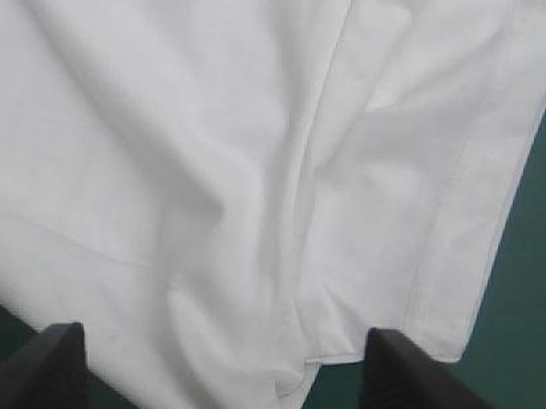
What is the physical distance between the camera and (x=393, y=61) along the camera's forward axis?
0.259m

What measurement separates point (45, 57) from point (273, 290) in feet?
0.439

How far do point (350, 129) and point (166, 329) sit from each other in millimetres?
105

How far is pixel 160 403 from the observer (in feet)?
0.827

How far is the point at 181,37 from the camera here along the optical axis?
0.864 ft

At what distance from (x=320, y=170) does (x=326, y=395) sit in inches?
3.43

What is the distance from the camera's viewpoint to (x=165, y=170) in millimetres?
260

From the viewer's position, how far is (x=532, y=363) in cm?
25.5

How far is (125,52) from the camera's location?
263 millimetres

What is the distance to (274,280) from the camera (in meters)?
0.246

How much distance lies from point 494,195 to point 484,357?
0.061 meters

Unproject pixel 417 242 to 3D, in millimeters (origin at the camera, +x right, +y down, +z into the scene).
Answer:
(55, 15, 259)

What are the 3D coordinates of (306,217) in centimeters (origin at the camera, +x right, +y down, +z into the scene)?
(1.3, 0.5, 25.3)

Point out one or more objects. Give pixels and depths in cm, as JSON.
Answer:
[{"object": "T-shirt", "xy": [190, 150], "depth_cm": 25.8}]

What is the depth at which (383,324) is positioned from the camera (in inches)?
10.15
